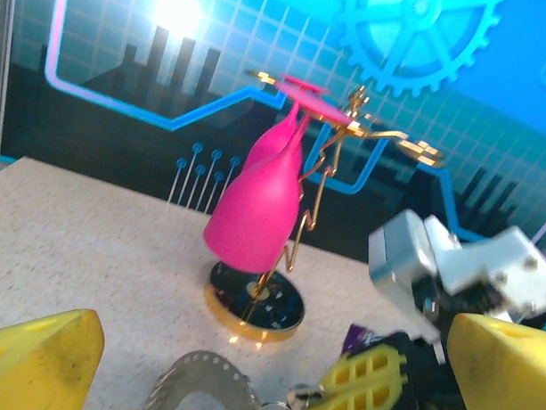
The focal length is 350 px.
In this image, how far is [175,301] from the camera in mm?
461

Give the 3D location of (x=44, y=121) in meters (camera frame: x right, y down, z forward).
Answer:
(-0.399, -0.145, 0.595)

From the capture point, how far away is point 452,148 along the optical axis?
69.4 centimetres

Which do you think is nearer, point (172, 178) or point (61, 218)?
point (61, 218)

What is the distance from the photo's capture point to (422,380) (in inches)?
6.03

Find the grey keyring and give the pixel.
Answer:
[207, 363]

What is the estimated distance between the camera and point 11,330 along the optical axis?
78 millimetres

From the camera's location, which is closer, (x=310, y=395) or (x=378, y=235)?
(x=378, y=235)

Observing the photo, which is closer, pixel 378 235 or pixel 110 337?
pixel 378 235

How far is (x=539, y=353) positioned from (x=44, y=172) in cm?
70.0

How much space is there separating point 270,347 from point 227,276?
4.68 inches

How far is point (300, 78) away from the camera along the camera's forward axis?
0.606m

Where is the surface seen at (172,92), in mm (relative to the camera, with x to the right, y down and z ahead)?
(-174, -195, 595)

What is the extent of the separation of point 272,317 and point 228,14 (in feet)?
1.545

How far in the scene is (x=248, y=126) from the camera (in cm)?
63.5

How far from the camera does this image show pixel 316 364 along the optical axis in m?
0.464

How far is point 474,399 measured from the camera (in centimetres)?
8.4

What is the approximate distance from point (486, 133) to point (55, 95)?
0.802 m
